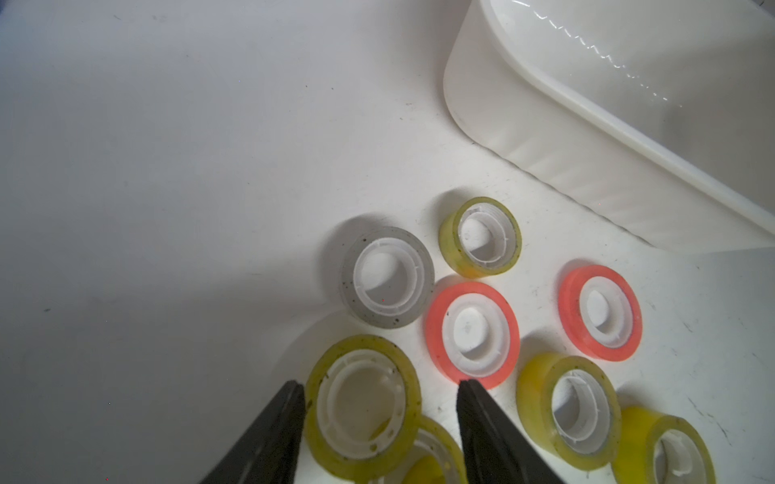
Q1. What's the actual width across the yellow tape roll at (579,436)?
a. 25.0 centimetres
b. 11.5 centimetres
c. 5.3 centimetres
A1. c.

Q2. Camera distance of the red roll at (609,340)?
a. 44.3 centimetres
b. 16.6 centimetres
c. 27.1 centimetres
d. 10.1 centimetres
A2. b.

Q3. In three-dimensional space, how far apart are the yellow tape roll at (579,436) and the red roll at (609,340)?
a. 3.9 centimetres
b. 2.6 centimetres
c. 8.5 centimetres
d. 5.7 centimetres
A3. d.

